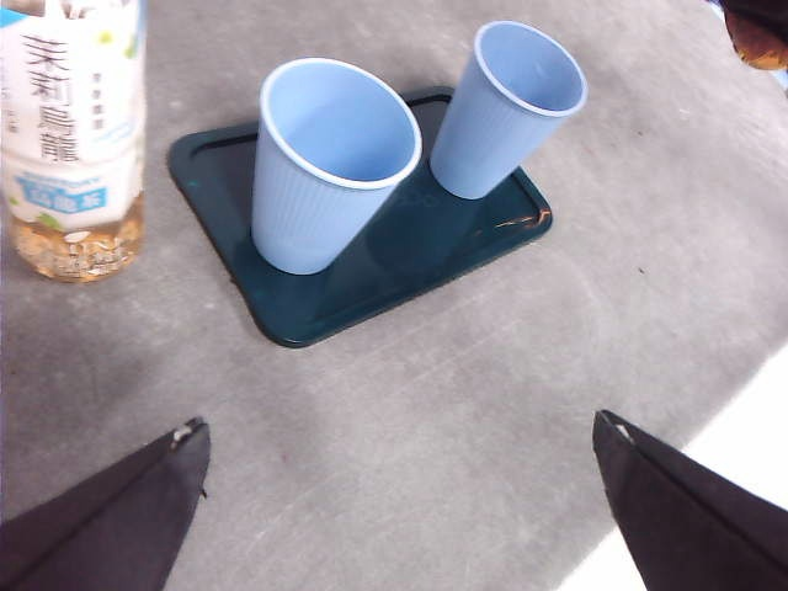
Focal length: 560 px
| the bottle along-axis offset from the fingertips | 99mm |
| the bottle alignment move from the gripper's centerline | 112mm left; 78mm up |
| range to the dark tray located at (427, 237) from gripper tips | 300mm |
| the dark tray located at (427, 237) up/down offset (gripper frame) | 32mm down |
